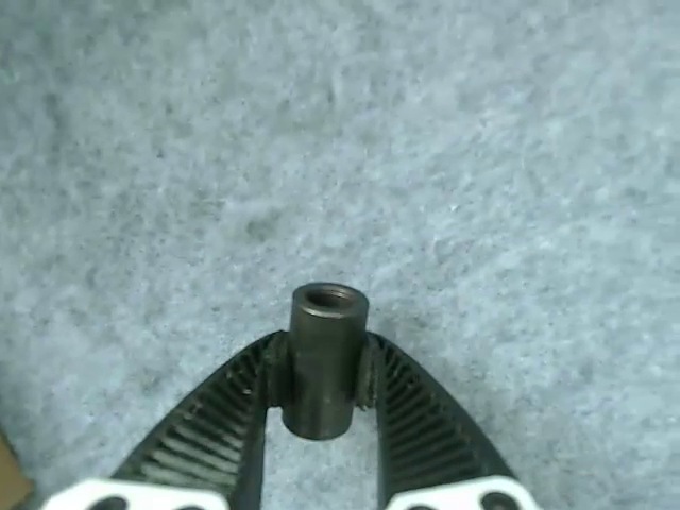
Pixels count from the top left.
Weighing pixel 326,151 against the sleeve located at 326,318 for camera distance, the nearer is the sleeve located at 326,318.
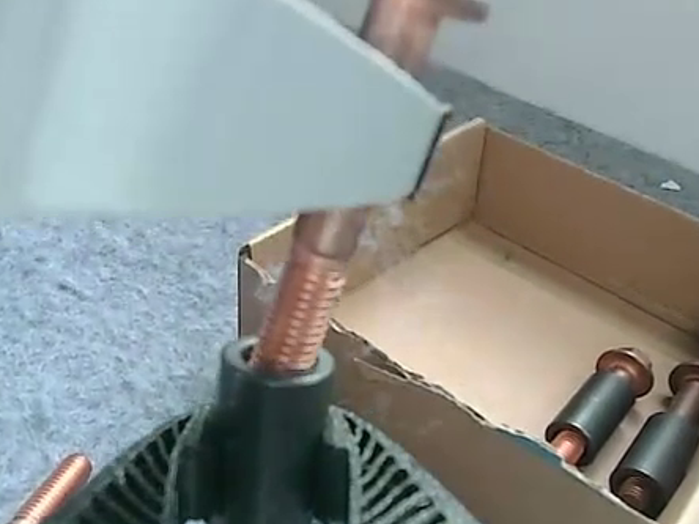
Weighing pixel 474,427 against the black sleeve located at 262,480 for camera distance, the nearer is the black sleeve located at 262,480.
